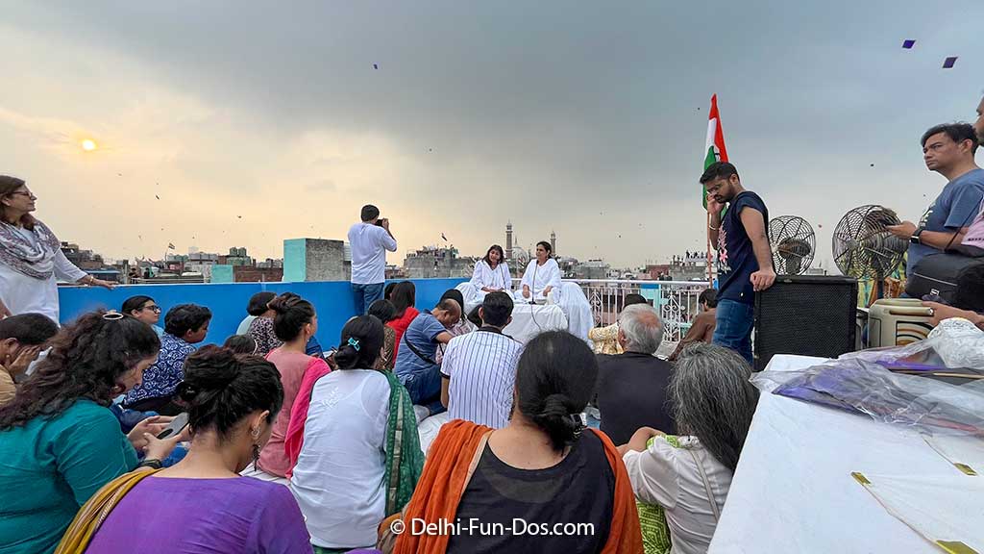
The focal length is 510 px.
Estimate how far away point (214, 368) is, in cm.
149.8
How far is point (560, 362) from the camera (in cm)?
148.6
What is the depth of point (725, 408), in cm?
154.5
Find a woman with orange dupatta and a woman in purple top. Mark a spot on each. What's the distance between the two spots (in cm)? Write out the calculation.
Woman with orange dupatta: pixel (528, 471), depth ≈ 137.5 cm
Woman in purple top: pixel (213, 472), depth ≈ 134.6 cm
Offset across the image ≈ 82.8 cm
Depth offset = 137.5 - 134.6 = 2.9 cm
Distance = sqrt(offset across the image^2 + depth offset^2) = sqrt(82.8^2 + 2.9^2) = 82.9 cm
